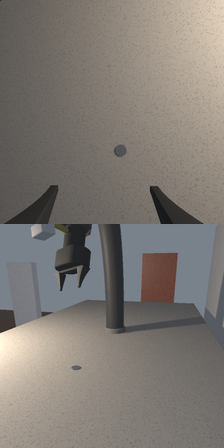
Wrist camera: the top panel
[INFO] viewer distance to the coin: 313 millimeters
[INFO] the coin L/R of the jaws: right
